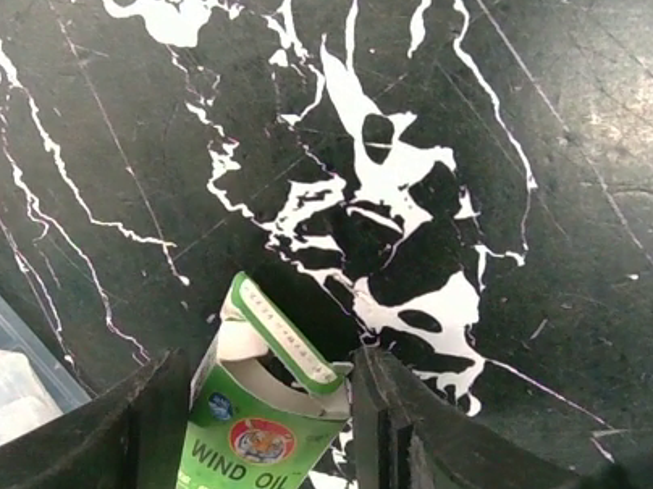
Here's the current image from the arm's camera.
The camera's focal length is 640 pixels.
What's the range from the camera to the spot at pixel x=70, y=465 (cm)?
7 cm

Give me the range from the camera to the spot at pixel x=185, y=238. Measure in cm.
15 cm

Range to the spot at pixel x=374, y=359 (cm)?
13 cm

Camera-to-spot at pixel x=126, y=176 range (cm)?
14 cm

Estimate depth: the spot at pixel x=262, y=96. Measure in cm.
13 cm

